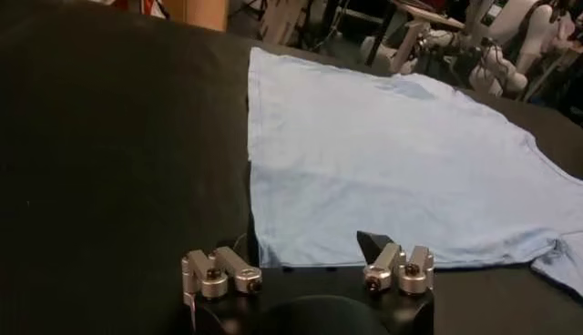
> What depth would a depth sensor at the camera report for pixel (226, 50)? [centimetres] A rough figure will do. Answer in JSON.
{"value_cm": 52}
> What's nearer the camera in this picture, pixel (250, 143) or pixel (554, 94)? Answer in JSON.
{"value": "pixel (250, 143)"}
> Can you tell how far pixel (345, 96) is from the camera? [centimetres] A rough figure will do. Answer in JSON.
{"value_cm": 50}
> Given 27 centimeters, is pixel (440, 124) nearer the camera than that? Answer in JSON.
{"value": false}
